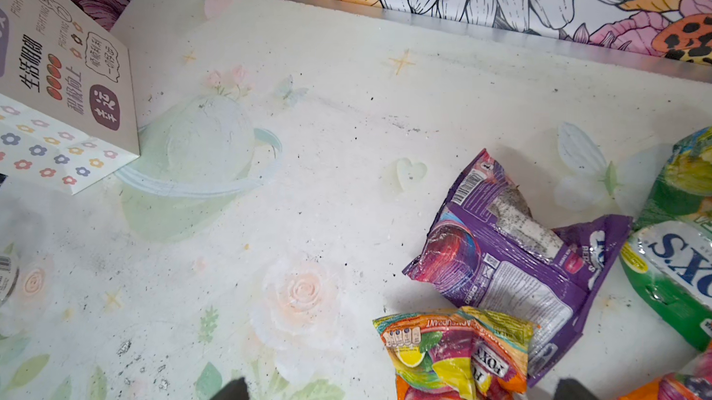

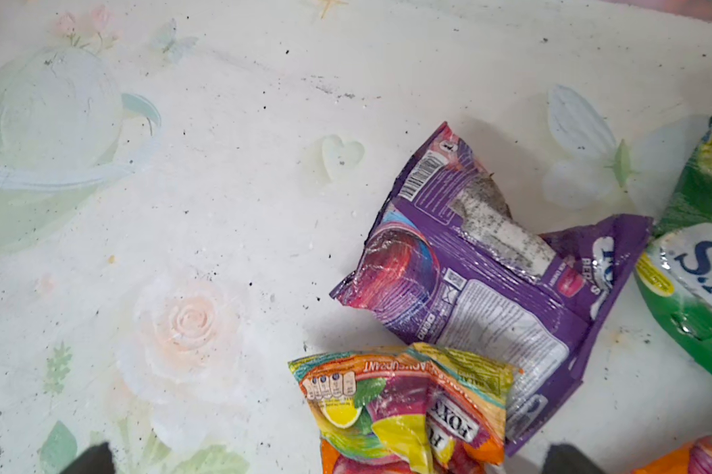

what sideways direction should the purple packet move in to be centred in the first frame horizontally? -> Left.
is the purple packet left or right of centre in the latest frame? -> Right.
